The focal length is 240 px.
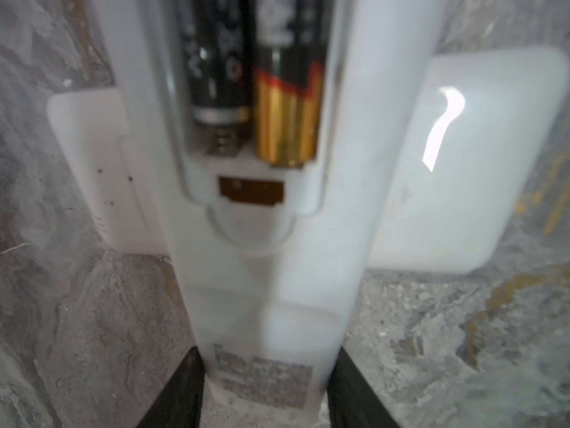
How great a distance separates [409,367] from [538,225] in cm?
6.9

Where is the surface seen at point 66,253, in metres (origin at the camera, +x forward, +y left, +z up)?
(0.109, 0.109, -0.018)

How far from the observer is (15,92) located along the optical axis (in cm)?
8.2

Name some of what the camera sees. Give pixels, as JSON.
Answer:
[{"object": "white remote control", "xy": [269, 296]}]

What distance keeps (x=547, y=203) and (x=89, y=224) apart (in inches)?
6.58

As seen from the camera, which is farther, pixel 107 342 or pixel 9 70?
pixel 107 342

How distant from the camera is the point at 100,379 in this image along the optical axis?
0.477ft

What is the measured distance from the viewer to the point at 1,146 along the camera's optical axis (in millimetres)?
91

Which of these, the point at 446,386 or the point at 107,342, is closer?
the point at 446,386

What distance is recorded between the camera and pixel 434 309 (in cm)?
9.6

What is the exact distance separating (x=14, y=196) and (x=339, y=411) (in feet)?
0.522

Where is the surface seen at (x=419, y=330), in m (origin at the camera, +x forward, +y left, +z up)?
(0.100, -0.053, -0.044)

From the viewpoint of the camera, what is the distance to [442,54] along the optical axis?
2.68 inches

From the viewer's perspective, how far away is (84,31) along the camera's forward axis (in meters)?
0.073

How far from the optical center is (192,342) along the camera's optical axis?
12.0cm

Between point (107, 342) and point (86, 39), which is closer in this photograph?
point (86, 39)

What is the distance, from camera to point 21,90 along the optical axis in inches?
3.21
